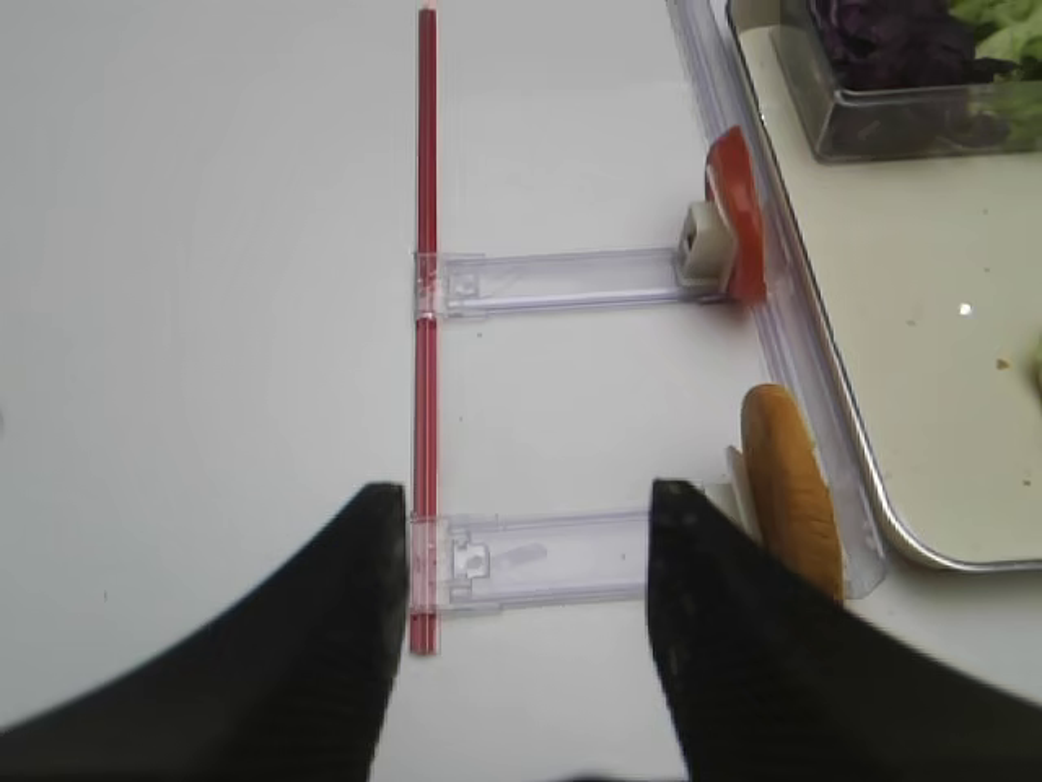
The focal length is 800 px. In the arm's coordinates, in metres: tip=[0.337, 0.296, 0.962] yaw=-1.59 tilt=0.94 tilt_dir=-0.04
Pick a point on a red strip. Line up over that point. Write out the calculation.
Red strip: at (425, 311)
Where the gripper would land: (511, 729)
Error right in the picture ≈ -0.042 m
Error up in the picture ≈ 0.189 m
Picture right, in the arm's axes = (cos(yaw), sin(yaw)) = (cos(-1.59), sin(-1.59)) = (-0.019, -1.000)
Picture up, in the arm's axes = (-sin(yaw), cos(yaw)) = (1.000, -0.019)
Move = error right × picture right + error up × picture up = -0.042 × (-0.019, -1.000) + 0.189 × (1.000, -0.019) = (0.190, 0.038) m
New position = tip + move = (0.337, 0.296) + (0.190, 0.038) = (0.527, 0.334) m
Distance to move = √(0.190² + 0.038²) = 0.194 m
Lined up before moving (within 0.02 m)? 0.194 ≥ 0.02, so no
